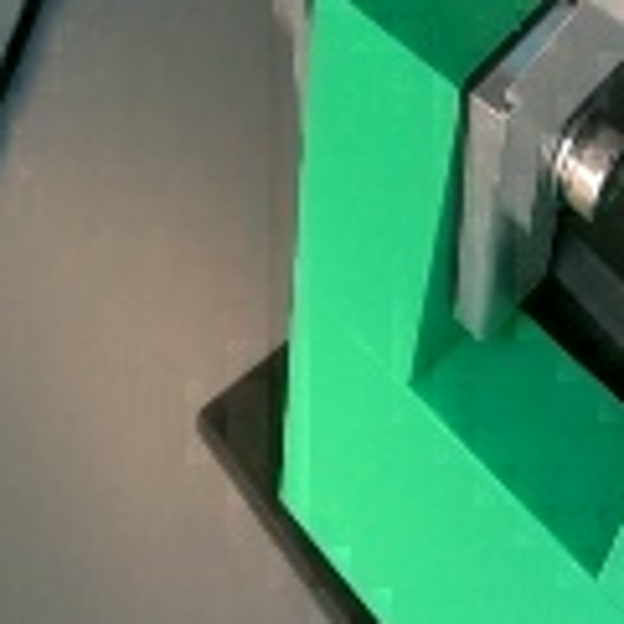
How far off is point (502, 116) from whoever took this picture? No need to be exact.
approx. 0.11 metres
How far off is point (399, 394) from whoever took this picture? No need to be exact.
approx. 0.14 metres
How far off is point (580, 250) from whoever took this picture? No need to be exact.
approx. 0.15 metres
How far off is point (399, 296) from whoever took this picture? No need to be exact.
approx. 0.13 metres
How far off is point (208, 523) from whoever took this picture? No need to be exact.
approx. 0.25 metres
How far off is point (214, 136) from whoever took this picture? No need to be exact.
approx. 0.26 metres
